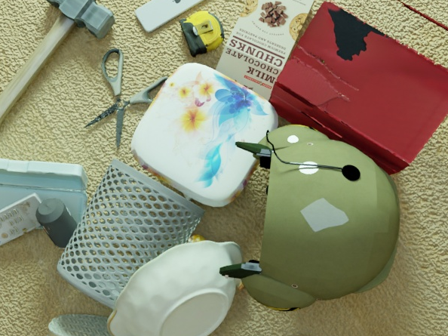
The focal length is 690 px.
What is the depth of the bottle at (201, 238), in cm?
104.8
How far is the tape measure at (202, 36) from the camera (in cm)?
111.9
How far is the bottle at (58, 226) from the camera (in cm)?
104.8
